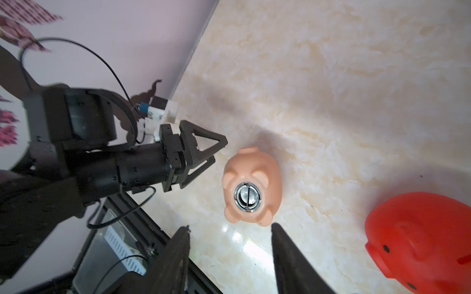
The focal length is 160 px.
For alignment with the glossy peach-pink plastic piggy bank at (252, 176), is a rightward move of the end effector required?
yes
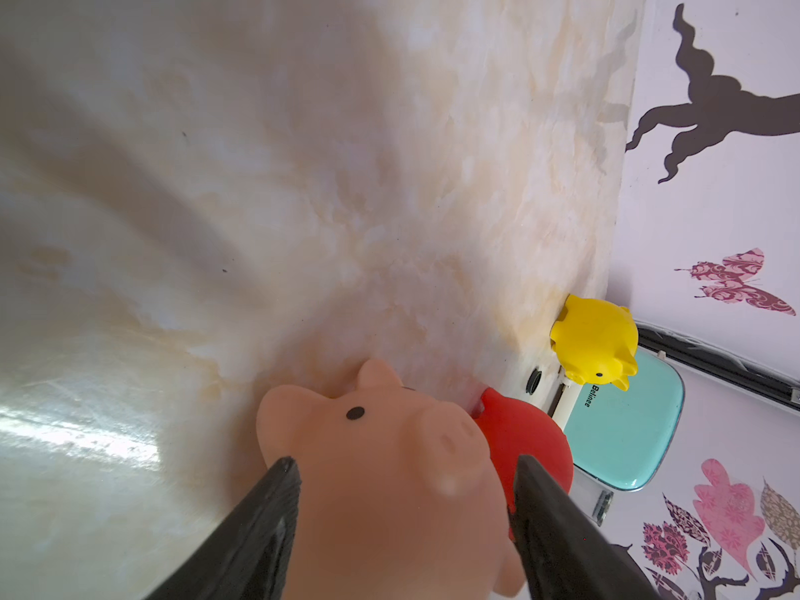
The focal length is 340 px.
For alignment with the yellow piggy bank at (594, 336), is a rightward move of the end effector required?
yes
